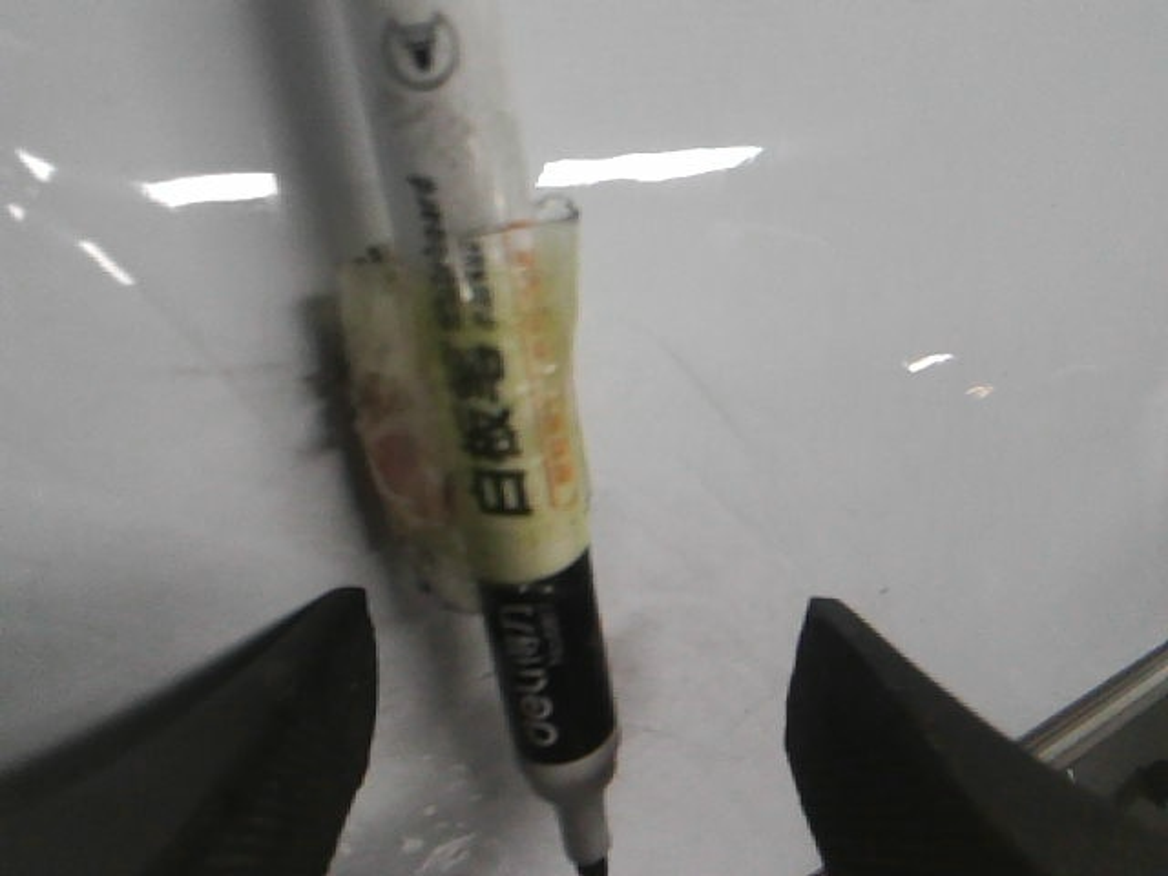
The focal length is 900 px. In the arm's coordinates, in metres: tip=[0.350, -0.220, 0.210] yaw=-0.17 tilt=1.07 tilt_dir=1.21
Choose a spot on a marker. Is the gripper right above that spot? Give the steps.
Marker: at (493, 263)
Going straight down, the gripper lands at: (582, 657)
Error right in the picture ≈ -0.027 m
Error up in the picture ≈ 0.021 m
Picture right, in the arm's axes = (cos(yaw), sin(yaw)) = (cos(-0.17), sin(-0.17)) = (0.986, -0.169)
Picture up, in the arm's axes = (-sin(yaw), cos(yaw)) = (0.169, 0.986)
Move = error right × picture right + error up × picture up = -0.027 × (0.986, -0.169) + 0.021 × (0.169, 0.986) = (-0.023, 0.025) m
New position = tip + move = (0.350, -0.220) + (-0.023, 0.025) = (0.327, -0.195) m
Distance to move = √((-0.023)² + 0.025²) = 0.034 m
Lined up (within 0.02 m)? 0.034 ≥ 0.02, so no
